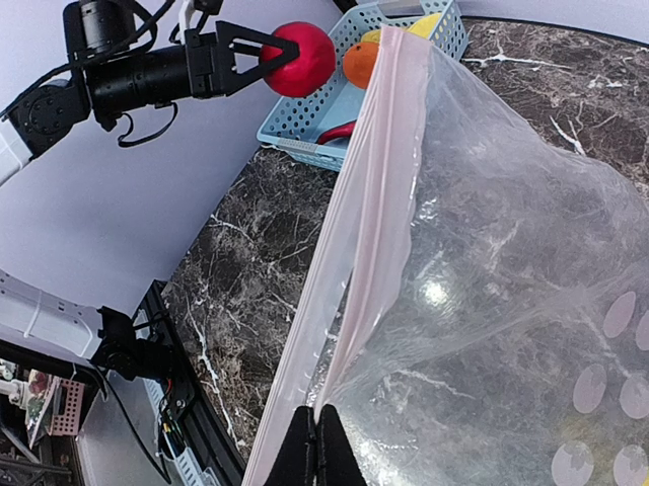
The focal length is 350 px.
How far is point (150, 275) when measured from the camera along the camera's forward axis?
66.0 centimetres

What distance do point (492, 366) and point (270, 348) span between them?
0.26 m

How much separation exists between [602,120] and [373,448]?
40.7 centimetres

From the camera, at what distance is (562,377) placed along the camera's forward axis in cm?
21.7

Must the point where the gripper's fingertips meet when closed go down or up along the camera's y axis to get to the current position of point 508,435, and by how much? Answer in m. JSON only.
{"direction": "down", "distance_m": 0.106}

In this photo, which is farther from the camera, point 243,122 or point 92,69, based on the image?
point 243,122

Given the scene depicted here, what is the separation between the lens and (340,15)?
0.65 metres

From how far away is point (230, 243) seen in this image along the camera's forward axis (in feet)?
1.82

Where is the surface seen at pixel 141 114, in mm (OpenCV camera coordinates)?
(-301, -224, 523)

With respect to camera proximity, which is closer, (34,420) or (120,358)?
(120,358)

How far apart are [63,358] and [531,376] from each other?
843mm

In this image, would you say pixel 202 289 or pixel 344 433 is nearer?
pixel 344 433

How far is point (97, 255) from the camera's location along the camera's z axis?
0.58 meters

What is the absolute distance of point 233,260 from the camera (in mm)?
531

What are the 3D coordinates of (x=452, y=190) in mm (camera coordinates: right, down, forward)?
(146, -56, 348)

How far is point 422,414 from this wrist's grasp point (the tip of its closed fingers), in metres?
0.23

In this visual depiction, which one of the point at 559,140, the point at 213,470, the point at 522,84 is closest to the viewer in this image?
the point at 559,140

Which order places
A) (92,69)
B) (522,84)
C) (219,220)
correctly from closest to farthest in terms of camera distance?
(92,69) → (522,84) → (219,220)

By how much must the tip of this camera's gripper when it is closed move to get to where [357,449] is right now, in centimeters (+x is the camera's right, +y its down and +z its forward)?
(4.1, 14.8, 20.3)

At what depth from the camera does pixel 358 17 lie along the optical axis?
19.66 inches

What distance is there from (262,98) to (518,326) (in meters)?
0.59

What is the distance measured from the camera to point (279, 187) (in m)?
0.54

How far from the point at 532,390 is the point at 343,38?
55.4 centimetres

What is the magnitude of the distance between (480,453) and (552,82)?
40.1 cm

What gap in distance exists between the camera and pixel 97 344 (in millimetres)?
403

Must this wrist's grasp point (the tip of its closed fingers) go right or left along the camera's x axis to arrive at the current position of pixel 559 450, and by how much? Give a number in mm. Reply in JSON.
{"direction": "right", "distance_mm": 191}

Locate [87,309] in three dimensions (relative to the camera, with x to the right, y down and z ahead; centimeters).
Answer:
(-32.5, 9.4, 41.8)
